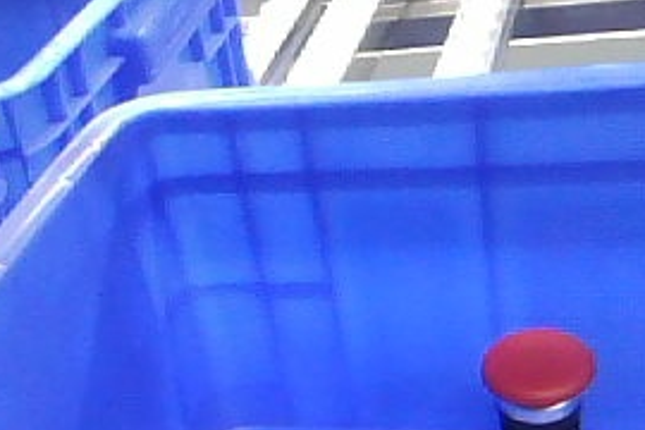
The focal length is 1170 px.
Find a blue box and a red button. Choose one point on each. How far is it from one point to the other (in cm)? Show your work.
Blue box: pixel (192, 392), depth ≈ 51.3 cm
Red button: pixel (536, 369), depth ≈ 41.8 cm
Gap across the image ≈ 12.5 cm
Depth gap = 51.3 - 41.8 = 9.5 cm
Distance = √(gap across the image² + depth gap²) = √(12.5² + 9.5²) = 15.7 cm
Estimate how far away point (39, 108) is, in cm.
51.3
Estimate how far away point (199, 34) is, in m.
0.69
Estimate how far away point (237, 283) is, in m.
0.49
